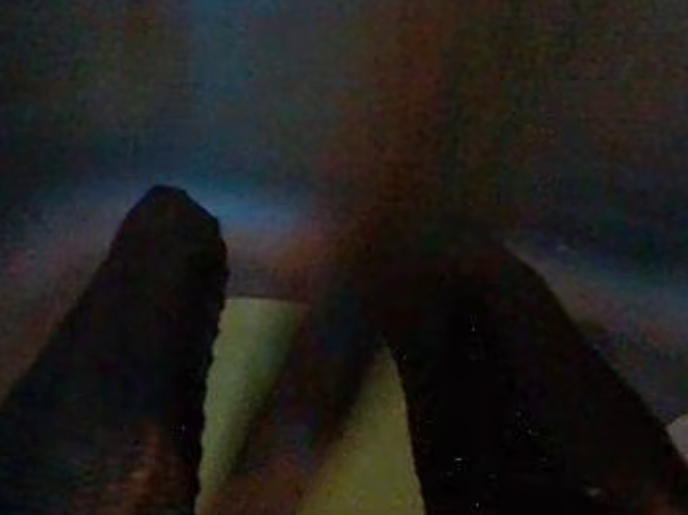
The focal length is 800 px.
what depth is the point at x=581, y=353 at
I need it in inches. 2.9 in from the camera.
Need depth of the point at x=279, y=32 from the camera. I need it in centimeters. 35.3 cm or so.
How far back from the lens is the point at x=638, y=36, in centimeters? Its depth is about 35.4 cm.
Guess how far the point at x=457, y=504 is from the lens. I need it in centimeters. The depth is 8.1 cm.
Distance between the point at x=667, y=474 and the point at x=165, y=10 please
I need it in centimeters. Around 32.2 cm.
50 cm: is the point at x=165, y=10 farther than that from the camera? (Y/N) N.
